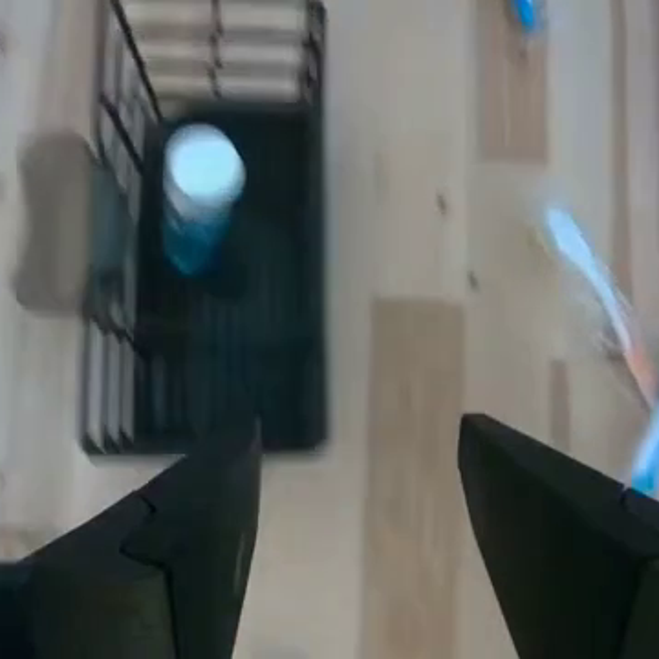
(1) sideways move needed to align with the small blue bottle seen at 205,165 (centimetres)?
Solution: 4.6 centimetres to the left.
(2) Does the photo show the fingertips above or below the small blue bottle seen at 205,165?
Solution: Below.
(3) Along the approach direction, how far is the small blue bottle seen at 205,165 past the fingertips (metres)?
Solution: About 0.104 metres.
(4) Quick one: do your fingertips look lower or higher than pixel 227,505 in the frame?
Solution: Higher.
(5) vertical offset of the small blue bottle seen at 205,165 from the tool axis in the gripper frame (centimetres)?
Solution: 4.1 centimetres up.
